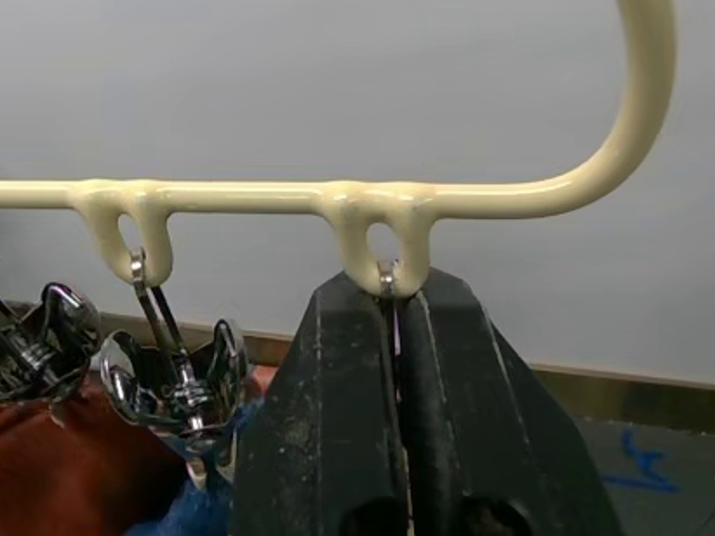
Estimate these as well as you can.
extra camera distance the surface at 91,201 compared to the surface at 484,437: 32mm
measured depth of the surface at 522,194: 85mm
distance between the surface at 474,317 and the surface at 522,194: 17mm
